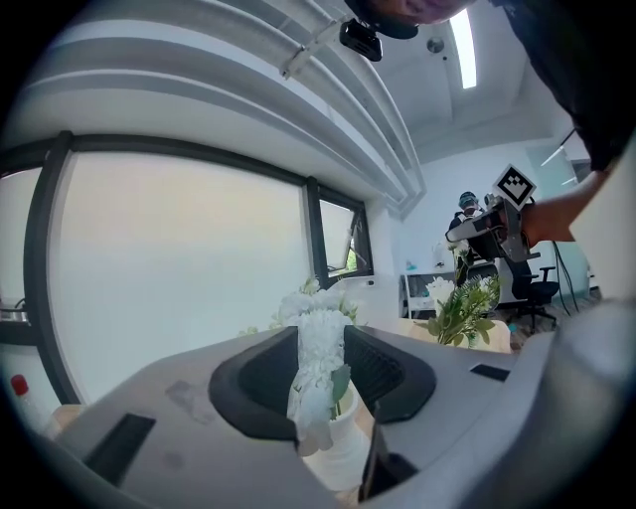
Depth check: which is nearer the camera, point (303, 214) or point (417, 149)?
point (303, 214)
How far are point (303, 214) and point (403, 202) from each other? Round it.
196 centimetres
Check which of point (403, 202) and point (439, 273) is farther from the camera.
point (403, 202)
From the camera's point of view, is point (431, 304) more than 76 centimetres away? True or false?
true
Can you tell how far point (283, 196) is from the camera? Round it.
104 centimetres
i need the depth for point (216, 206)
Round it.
69 centimetres
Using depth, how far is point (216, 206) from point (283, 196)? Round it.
48 centimetres
